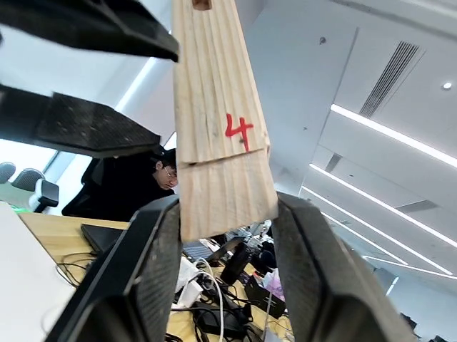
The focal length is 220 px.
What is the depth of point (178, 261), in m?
0.087
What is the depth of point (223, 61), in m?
0.114
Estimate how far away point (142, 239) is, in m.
0.063
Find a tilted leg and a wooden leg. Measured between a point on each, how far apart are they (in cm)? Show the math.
Tilted leg: at (218, 129), depth ≈ 10.1 cm
Wooden leg: at (214, 65), depth ≈ 11.3 cm
Difference in the image plane ≈ 3.6 cm
Depth difference = 11.3 - 10.1 = 1.2 cm
Distance = sqrt(difference in the image plane^2 + depth difference^2) = sqrt(3.6^2 + 1.2^2) = 3.8 cm
